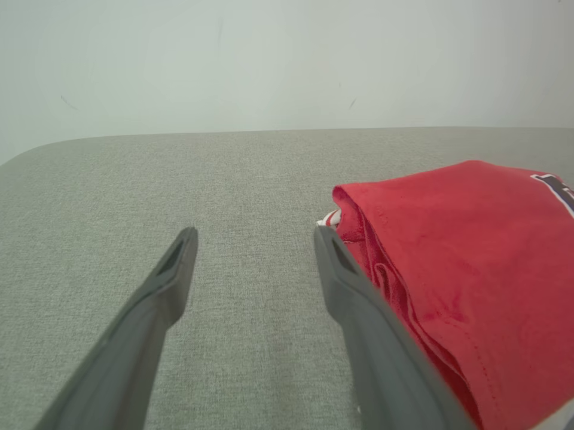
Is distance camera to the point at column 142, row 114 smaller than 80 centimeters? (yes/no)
yes
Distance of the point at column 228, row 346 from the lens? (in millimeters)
It's 168 millimeters away.
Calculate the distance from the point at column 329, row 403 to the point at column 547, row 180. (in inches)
Estimated: 9.0 inches.
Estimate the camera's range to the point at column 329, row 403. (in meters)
I'd estimate 0.152 meters.
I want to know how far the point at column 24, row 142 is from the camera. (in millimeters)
The point at column 24, row 142 sits about 575 millimeters away.
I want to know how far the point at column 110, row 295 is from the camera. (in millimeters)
186 millimeters, roughly.
